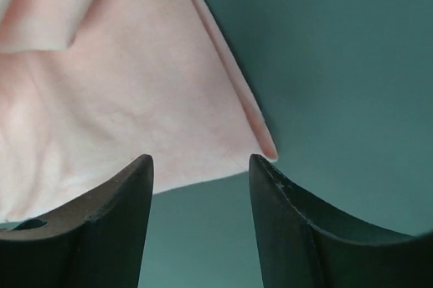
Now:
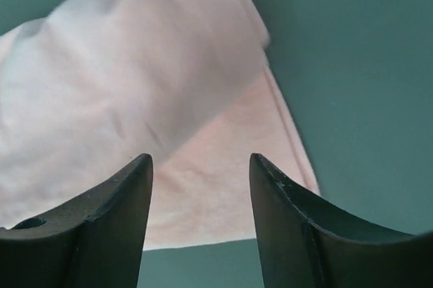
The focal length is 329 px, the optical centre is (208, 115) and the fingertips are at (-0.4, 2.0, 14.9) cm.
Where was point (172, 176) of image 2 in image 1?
[98, 122]
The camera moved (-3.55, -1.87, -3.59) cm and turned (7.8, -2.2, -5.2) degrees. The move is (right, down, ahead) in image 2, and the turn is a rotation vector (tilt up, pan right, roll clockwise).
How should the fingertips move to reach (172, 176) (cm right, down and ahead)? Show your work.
In image 1: (98, 122)
Lens distortion: small
With the camera's turn undone = (98, 122) rotated by (-7.8, 2.2, 5.2) degrees = (109, 157)
Disparity in x = 109 - 172 = -63 px
Pixels from centre = 109 - 208 = -99 px
Depth = (focal length * move right - pixels from centre * move ahead) / disparity = (329 * (-3.55) - (-99) * (-3.59)) / (-63) = (-1167.95 - 355.41) / (-63) = -1523.36 / (-63) = 24.2 cm
Right of the camera = (x - centre x) * depth / focal length = (172 - 208) * 24.2 / 329 = -2.6 cm
Down from the camera = (y - centre y) * depth / focal length = (176 - 115) * 24.2 / 329 = 4.5 cm
Offset = (right, down, depth) - fingertips = (-2.6, 4.5, 24.2) - (-0.4, 2.0, 14.9) = (-2.2, 2.5, 9.3) cm
Would closing now pinch that exact spot? no
